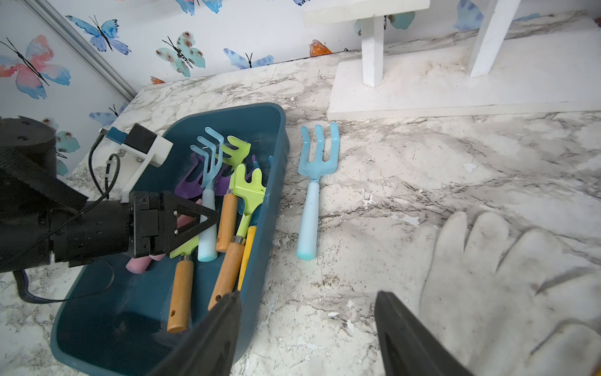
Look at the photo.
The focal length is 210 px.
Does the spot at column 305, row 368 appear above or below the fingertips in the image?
below
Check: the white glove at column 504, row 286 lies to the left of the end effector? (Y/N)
N
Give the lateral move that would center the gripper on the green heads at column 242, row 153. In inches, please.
4.0 inches to the left
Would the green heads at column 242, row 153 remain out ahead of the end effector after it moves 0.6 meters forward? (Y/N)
N
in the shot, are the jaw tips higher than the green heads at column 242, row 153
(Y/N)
N
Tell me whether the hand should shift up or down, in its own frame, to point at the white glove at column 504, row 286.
down
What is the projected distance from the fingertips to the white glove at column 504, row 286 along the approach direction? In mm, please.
about 80 millimeters
